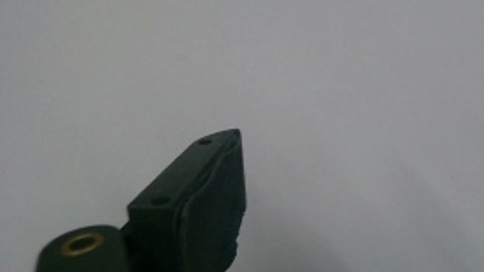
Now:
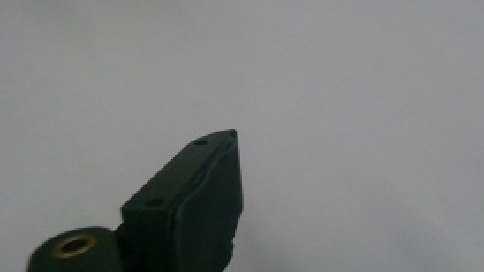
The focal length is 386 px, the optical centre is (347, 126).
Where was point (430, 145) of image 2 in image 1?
[432, 105]
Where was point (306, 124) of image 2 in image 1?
[298, 80]
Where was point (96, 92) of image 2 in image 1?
[67, 43]
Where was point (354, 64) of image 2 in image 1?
[351, 20]
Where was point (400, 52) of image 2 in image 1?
[401, 8]
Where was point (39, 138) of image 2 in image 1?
[2, 89]
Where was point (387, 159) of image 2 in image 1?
[386, 118]
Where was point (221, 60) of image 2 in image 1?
[207, 13]
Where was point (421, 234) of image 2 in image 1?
[421, 195]
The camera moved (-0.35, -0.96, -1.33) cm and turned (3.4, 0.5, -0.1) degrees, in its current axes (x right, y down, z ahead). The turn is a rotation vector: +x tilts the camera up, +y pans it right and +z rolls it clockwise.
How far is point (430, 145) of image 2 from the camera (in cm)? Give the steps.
Match in image 1: (432, 105)
Lens distortion: small
With the camera's turn undone = (432, 105) rotated by (-3.4, -0.5, 0.1) degrees = (428, 128)
Parallax in y = 128 - 145 = -17 px
Pixels from centre = 128 - 126 = 2 px
Depth = (focal length * move down - pixels from centre * move ahead) / parallax = (386 * (-0.96) - 2 * (-1.33)) / (-17) = (-370.56 - (-2.66)) / (-17) = -367.9 / (-17) = 21.6 cm
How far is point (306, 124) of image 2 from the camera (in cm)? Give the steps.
Match in image 1: (298, 80)
Lens distortion: small
With the camera's turn undone = (298, 80) rotated by (-3.4, -0.5, 0.1) degrees = (295, 103)
Parallax in y = 103 - 124 = -21 px
Pixels from centre = 103 - 126 = -23 px
Depth = (focal length * move down - pixels from centre * move ahead) / parallax = (386 * (-0.96) - (-23) * (-1.33)) / (-21) = (-370.56 - 30.59) / (-21) = -401.15 / (-21) = 19.1 cm
